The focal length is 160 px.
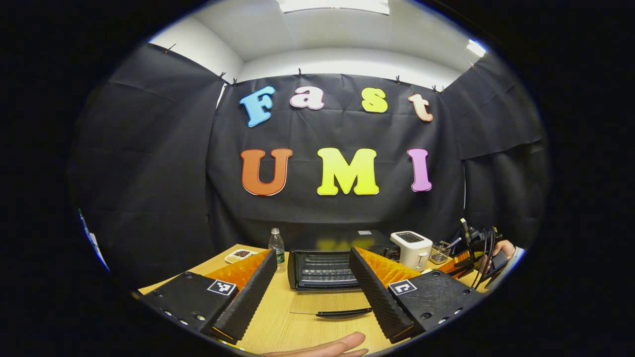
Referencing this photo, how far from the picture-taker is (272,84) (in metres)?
0.91

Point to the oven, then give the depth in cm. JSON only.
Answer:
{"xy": [324, 268], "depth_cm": 48.6}

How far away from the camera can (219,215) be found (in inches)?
32.30

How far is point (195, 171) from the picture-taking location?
2.370 feet

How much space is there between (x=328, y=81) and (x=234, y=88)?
2.356ft

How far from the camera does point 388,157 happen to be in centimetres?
81.2

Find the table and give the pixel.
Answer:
(278, 322)

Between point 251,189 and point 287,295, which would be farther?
point 251,189

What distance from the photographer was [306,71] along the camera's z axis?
3.165ft

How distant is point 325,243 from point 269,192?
1.615 feet

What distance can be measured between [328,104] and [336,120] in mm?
137

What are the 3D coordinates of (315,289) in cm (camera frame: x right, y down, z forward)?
(0.2, 36.7, 37.2)

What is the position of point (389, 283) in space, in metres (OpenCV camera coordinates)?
(0.047, 0.072, 0.072)

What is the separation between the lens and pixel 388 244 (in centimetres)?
39.7

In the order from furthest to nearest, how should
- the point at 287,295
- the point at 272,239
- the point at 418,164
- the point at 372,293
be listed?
the point at 418,164 → the point at 272,239 → the point at 287,295 → the point at 372,293

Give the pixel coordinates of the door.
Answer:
[330, 304]

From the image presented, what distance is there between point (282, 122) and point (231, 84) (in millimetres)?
665

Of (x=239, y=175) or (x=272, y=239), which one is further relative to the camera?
(x=239, y=175)

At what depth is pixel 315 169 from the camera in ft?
2.72

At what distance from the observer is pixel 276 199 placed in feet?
2.67
